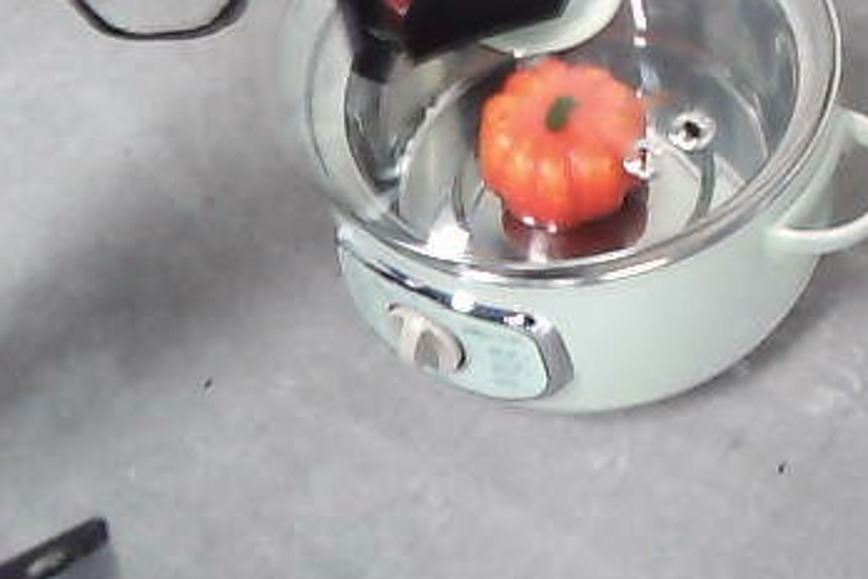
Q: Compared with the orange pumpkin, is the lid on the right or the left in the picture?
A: right
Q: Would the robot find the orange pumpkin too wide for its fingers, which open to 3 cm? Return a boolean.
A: true
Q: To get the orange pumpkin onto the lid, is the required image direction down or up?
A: up
